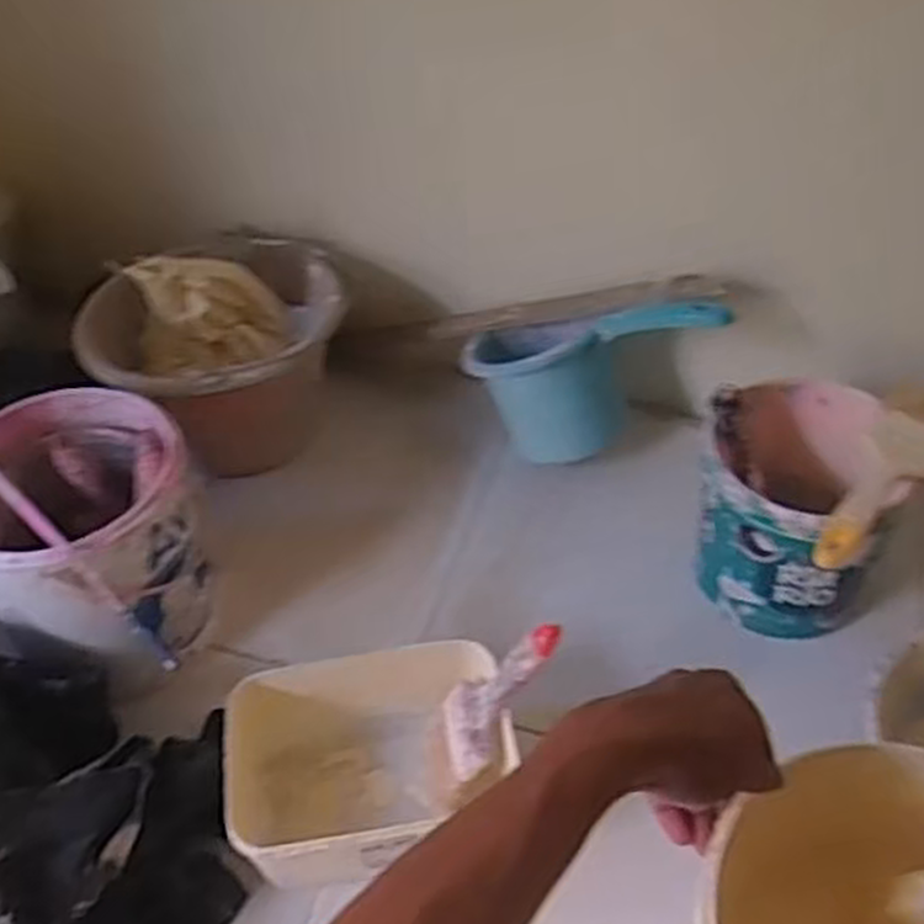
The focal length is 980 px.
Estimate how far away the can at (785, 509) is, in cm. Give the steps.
Opposite edges: (804, 382), (804, 638)
Real span ≈ 21.2 cm
Span in pixels = 638 - 382 = 256 px
Depth = focal length × real span / span in pixels = 980 × 21.2 / 256 = 81.2 cm
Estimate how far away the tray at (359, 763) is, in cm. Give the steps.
Opposite edges: (232, 844), (494, 658)
Real span ≈ 23.9 cm
Span in pixels = √((494 - 232)² + (844 - 658)²) = 321 px
Depth = focal length × real span / span in pixels = 980 × 23.9 / 321 = 73.0 cm
